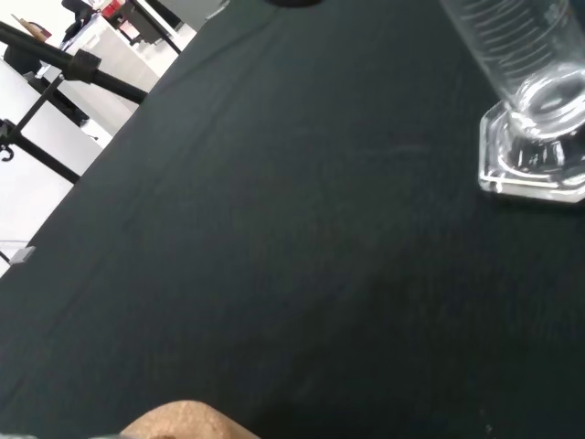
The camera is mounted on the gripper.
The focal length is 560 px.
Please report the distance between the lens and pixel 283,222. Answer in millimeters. Depth: 263 mm.
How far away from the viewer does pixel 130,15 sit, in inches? The camera is 207.2 in from pixel 130,15.
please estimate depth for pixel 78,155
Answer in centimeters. I'd say 243.7 cm.
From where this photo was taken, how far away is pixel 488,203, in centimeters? Looks like 18.4 cm.
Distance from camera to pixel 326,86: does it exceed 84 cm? no
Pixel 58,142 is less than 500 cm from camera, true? yes
